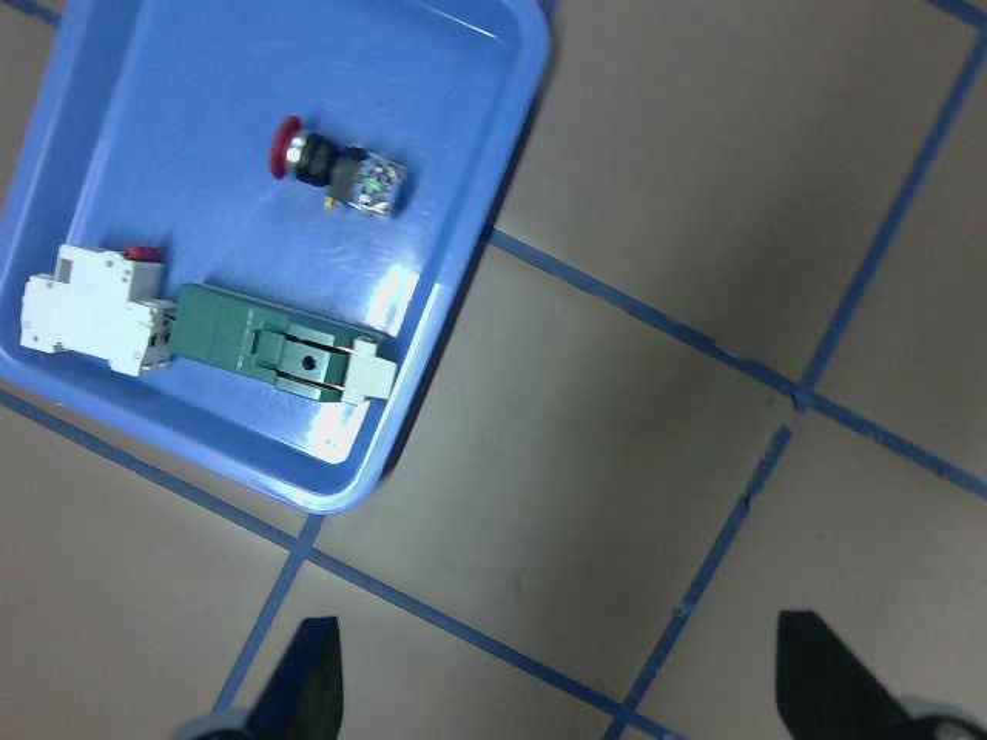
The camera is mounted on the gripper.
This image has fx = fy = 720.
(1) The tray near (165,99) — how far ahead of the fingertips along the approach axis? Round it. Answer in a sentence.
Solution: The approach-axis offset between the TCP and the tray near (165,99) is 12 inches.
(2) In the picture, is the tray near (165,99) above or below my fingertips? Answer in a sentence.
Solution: In the picture, the tray near (165,99) is above the fingertips.
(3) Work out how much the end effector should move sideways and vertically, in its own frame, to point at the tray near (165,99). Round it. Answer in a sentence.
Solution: To line the gripper up with the tray near (165,99) in its own frame, it should move 9 inches to the left and 8 inches up.
